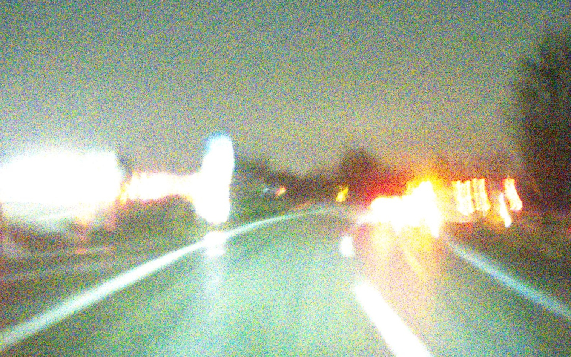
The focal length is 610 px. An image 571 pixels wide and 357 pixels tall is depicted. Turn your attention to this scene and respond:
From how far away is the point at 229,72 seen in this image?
92.0 ft

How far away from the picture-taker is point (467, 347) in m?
6.27

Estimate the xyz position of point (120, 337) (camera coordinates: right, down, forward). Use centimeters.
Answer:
(-171, 157, 636)

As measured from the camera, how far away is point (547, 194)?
37927mm

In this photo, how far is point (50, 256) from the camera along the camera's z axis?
13331 millimetres

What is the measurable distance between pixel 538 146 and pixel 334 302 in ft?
110

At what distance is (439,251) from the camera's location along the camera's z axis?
1725cm

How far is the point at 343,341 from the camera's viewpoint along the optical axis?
6.39 metres

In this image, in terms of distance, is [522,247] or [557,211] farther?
[522,247]

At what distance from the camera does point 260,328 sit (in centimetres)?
707

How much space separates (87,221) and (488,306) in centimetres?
4683

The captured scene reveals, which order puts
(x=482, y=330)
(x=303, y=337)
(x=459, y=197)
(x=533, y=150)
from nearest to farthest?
(x=303, y=337), (x=482, y=330), (x=533, y=150), (x=459, y=197)

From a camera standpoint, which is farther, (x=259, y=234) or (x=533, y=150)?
(x=533, y=150)

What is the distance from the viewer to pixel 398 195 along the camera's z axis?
24569mm

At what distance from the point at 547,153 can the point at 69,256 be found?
3180 centimetres

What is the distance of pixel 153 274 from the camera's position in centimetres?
1102

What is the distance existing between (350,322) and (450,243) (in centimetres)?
1437

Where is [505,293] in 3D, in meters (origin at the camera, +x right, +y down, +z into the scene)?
(3.64, 1.82, 9.93)

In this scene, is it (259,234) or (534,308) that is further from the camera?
(259,234)

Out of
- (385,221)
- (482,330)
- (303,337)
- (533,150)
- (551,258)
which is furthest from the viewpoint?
(533,150)

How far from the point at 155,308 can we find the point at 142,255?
6.12 m

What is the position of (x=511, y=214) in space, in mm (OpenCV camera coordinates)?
(10330, 1566, 27379)

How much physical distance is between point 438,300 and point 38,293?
586cm
